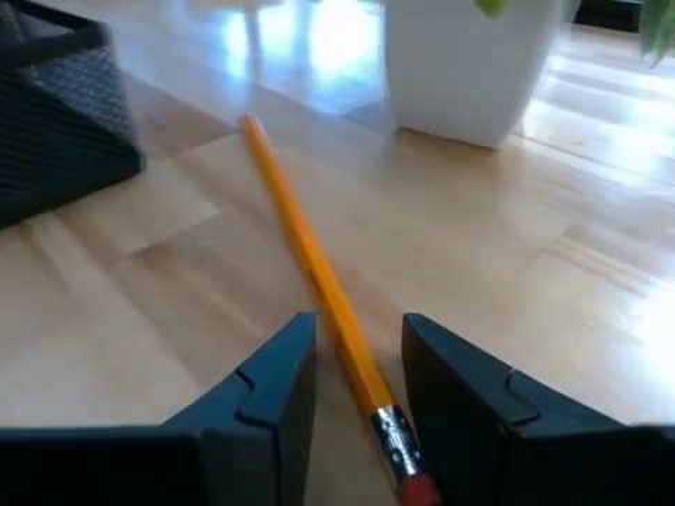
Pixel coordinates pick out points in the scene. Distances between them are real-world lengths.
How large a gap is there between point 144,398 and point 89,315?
1.32 inches

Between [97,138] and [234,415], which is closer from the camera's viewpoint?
[234,415]

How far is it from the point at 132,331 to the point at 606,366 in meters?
0.124

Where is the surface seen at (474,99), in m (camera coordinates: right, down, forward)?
(0.058, -0.065, 0.193)

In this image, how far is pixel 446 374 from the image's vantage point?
77mm

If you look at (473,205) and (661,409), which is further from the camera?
(473,205)

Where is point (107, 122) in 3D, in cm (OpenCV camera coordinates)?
(-8.6, -4.9, 16.5)

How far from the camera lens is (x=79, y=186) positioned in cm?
16.3

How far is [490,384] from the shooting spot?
0.070 metres

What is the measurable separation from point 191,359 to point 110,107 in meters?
0.105

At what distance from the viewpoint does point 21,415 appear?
100mm

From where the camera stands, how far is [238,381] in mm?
69

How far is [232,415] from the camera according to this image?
2.34 inches

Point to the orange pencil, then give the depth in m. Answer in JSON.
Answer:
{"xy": [311, 267], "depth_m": 0.138}

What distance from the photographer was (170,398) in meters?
0.105

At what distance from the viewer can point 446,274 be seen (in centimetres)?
14.4

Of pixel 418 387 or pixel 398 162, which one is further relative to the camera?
pixel 398 162

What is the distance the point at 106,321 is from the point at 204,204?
0.060m
